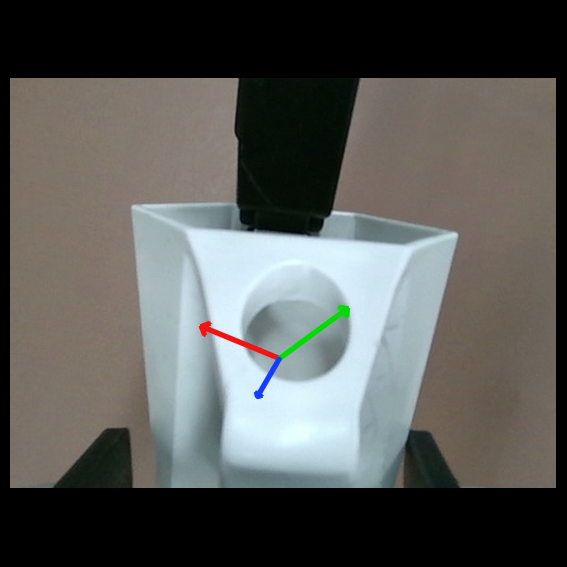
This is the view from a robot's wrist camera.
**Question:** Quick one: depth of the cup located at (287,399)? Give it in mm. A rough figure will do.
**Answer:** around 107 mm

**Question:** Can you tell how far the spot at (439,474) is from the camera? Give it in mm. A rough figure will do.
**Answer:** around 123 mm

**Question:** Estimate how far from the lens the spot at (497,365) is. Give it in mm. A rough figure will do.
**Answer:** around 571 mm

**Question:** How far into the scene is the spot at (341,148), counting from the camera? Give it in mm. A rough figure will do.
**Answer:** around 160 mm

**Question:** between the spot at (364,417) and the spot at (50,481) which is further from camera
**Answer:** the spot at (50,481)

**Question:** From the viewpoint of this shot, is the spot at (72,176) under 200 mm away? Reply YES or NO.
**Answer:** NO

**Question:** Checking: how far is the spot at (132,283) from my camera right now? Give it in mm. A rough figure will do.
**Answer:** around 534 mm

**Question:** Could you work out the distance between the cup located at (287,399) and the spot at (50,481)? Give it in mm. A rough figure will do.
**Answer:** around 472 mm

